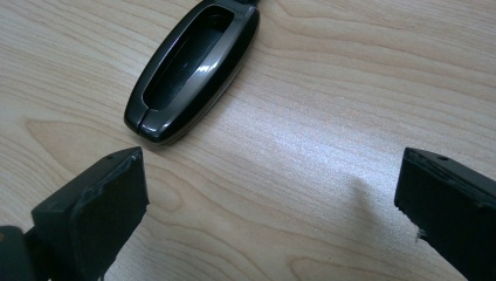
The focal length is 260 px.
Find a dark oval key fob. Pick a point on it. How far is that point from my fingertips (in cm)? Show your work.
Where the fingertips would meet: at (267, 155), depth ≈ 11.2 cm
Dark oval key fob: at (192, 68), depth ≈ 12.6 cm
Ahead = object depth - fingertip depth = 12.6 - 11.2 = 1.4 cm
Right of the fingertips ≈ -3.6 cm
Down from the fingertips ≈ -4.2 cm
Distance = sqrt(ahead^2 + right^2 + down^2) = sqrt(1.4^2 + (-3.6)^2 + (-4.2)^2) = 5.7 cm
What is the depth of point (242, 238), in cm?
11.2
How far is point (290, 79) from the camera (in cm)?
13.4
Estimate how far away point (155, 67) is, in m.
0.122
